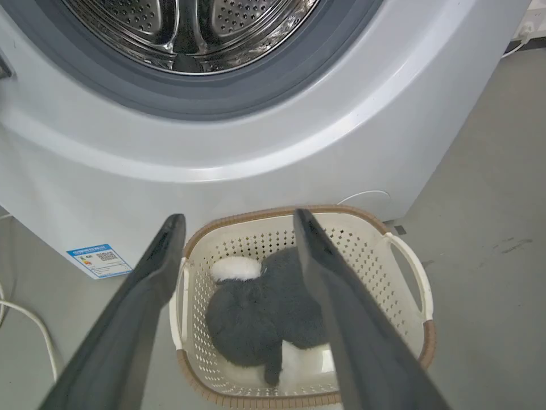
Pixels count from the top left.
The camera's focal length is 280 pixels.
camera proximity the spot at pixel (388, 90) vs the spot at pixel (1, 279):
the spot at pixel (388, 90)
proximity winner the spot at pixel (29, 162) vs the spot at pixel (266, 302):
the spot at pixel (29, 162)
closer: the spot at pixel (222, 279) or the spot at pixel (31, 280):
the spot at pixel (222, 279)
